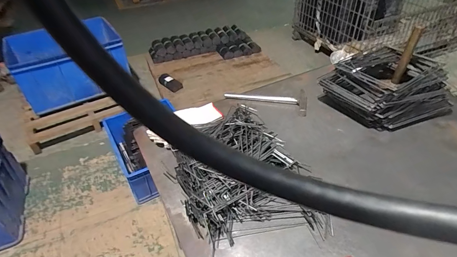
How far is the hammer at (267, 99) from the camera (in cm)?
94.5
